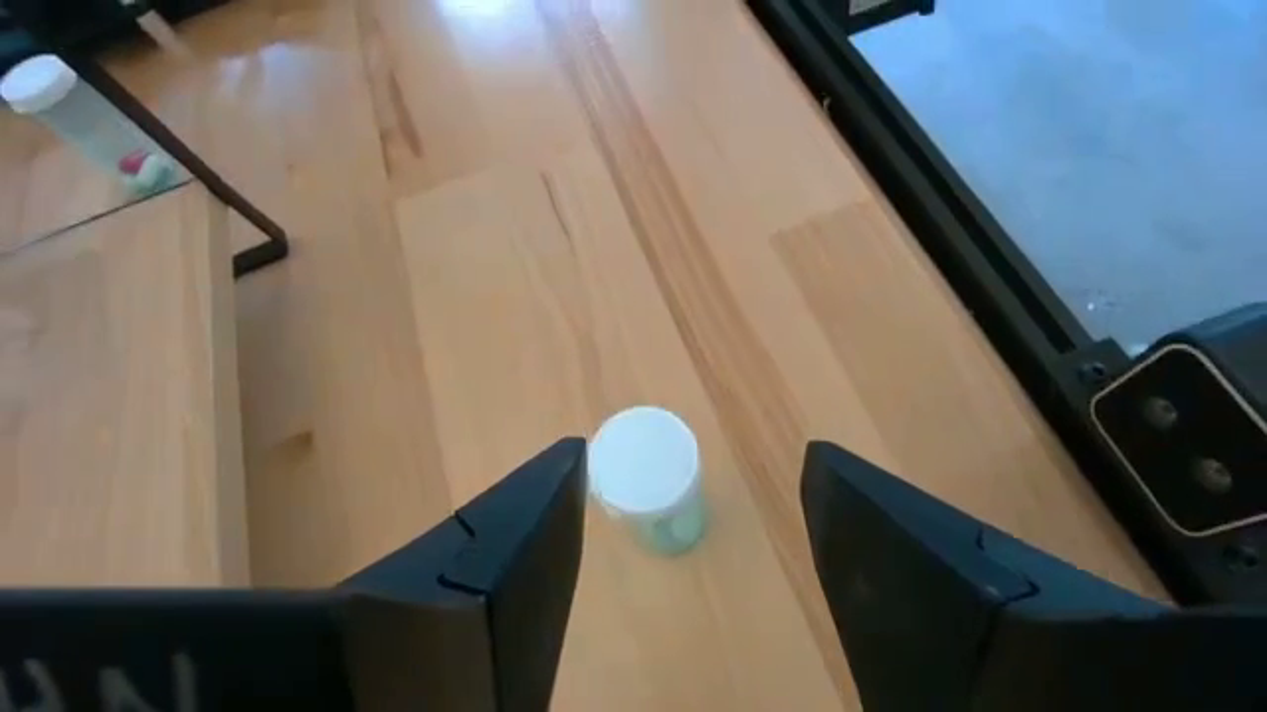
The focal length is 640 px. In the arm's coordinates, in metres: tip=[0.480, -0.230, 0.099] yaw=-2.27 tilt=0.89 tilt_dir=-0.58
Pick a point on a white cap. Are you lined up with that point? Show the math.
White cap: at (644, 447)
Where the gripper would land if lowered straight down: (721, 589)
Gap right in the picture ≈ -0.015 m
Gap up in the picture ≈ 0.020 m
Picture right, in the arm's axes = (cos(yaw), sin(yaw)) = (cos(-2.27), sin(-2.27)) = (-0.644, -0.765)
Picture up, in the arm's axes = (-sin(yaw), cos(yaw)) = (0.765, -0.644)
Move = gap right × picture right + gap up × picture up = -0.015 × (-0.644, -0.765) + 0.020 × (0.765, -0.644) = (0.025, -0.001) m
Target = tip + move = (0.480, -0.230) + (0.025, -0.001) = (0.505, -0.231) m
Length of the move = √(0.025² + (-0.001)²) = 0.025 m
Lined up (within 0.02 m)? 0.025 ≥ 0.02, so no
